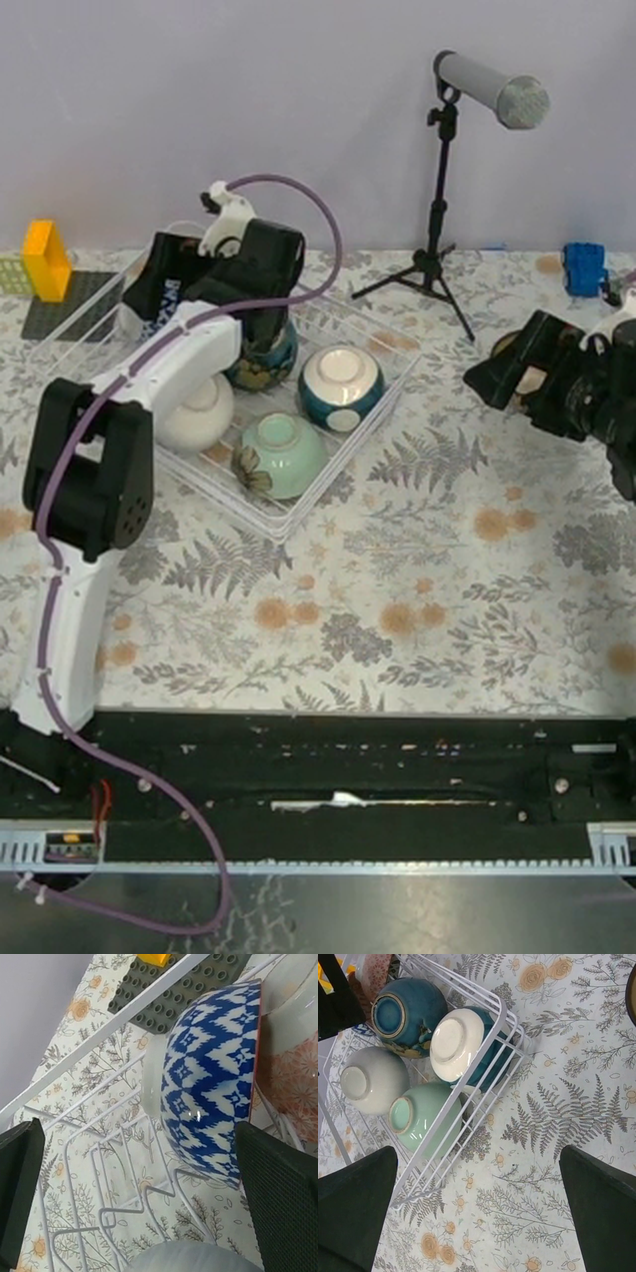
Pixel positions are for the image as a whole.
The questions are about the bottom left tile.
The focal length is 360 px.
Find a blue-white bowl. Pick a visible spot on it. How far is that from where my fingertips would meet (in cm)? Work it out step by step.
Where the fingertips would meet: pixel (137, 1125), depth ~ 14.9 cm
Blue-white bowl: pixel (208, 1084), depth ~ 15.8 cm
Ahead = object depth - fingertip depth = 15.8 - 14.9 = 0.9 cm
Right of the fingertips ~ 3.1 cm
Down from the fingertips ~ -1.7 cm
Distance = sqrt(ahead**2 + right**2 + down**2) = sqrt(0.9**2 + 3.1**2 + (-1.7)**2) = 3.6 cm
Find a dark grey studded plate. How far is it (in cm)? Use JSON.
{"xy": [212, 972], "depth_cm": 32.2}
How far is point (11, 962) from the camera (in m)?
0.447
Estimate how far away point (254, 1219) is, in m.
0.123
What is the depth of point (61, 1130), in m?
0.403
